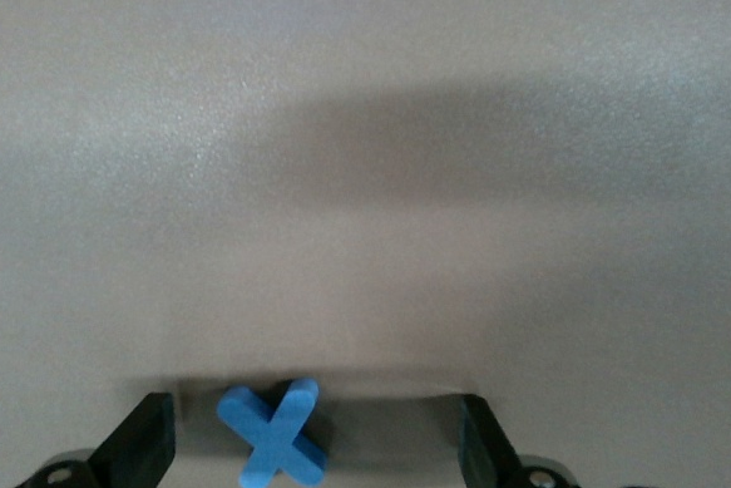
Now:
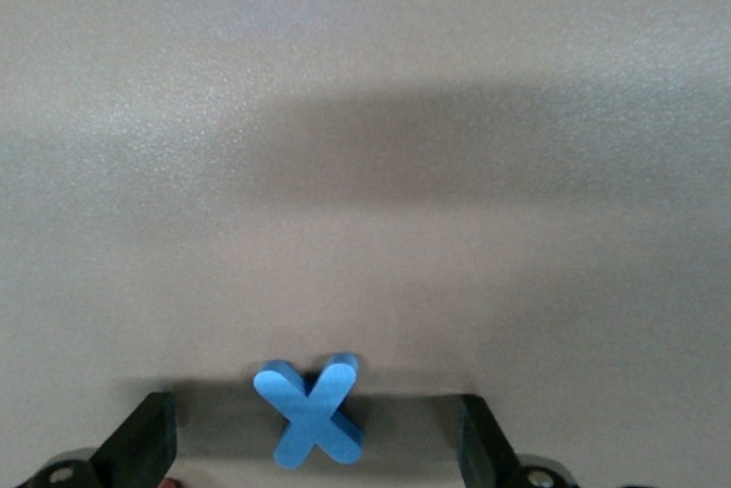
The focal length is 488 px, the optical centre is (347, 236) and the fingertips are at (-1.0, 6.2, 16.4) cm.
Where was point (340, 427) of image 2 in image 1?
[303, 451]
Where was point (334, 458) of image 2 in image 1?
[298, 482]
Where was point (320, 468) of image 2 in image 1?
out of view
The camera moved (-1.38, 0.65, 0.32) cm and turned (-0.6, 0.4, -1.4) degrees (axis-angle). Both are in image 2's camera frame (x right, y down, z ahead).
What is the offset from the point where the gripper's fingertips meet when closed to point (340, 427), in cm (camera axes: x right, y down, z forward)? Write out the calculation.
Same point in image 1: (303, 451)
Lens distortion: small
Corrected for the turn = (303, 451) rotated by (0.6, -0.4, 1.4) degrees = (295, 444)
Disparity in x = 295 - 340 = -45 px
Pixels from centre = 295 - 347 = -52 px
Depth = (focal length × move right - pixels from centre × move ahead) / disparity = (488 × (-1.38) - (-52) × 0.32) / (-45) = (-673.44 - (-16.64)) / (-45) = -656.8 / (-45) = 14.6 cm
Right of the camera = (x - centre x) × depth / focal length = (340 - 347) × 14.6 / 488 = -0.2 cm
Down from the camera = (y - centre y) × depth / focal length = (427 - 236) × 14.6 / 488 = 5.7 cm
From the fingertips = (right, down, depth) - fingertips = (-0.2, 5.7, 14.6) - (-1.0, 6.2, 16.4) = (0.8, -0.5, -1.8) cm
Would the fingertips close on that exact spot? yes
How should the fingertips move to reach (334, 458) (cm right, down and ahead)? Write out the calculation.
Same point in image 1: (298, 482)
Lens distortion: small
Corrected for the turn = (298, 482) rotated by (0.6, -0.4, 1.4) degrees = (289, 475)
Disparity in x = 289 - 334 = -45 px
Pixels from centre = 289 - 347 = -58 px
Depth = (focal length × move right - pixels from centre × move ahead) / disparity = (488 × (-1.38) - (-58) × 0.32) / (-45) = (-673.44 - (-18.56)) / (-45) = -654.88 / (-45) = 14.6 cm
Right of the camera = (x - centre x) × depth / focal length = (334 - 347) × 14.6 / 488 = -0.4 cm
Down from the camera = (y - centre y) × depth / focal length = (458 - 236) × 14.6 / 488 = 6.6 cm
From the fingertips = (right, down, depth) - fingertips = (-0.4, 6.6, 14.6) - (-1.0, 6.2, 16.4) = (0.6, 0.4, -1.8) cm
Would the fingertips close on that exact spot? yes
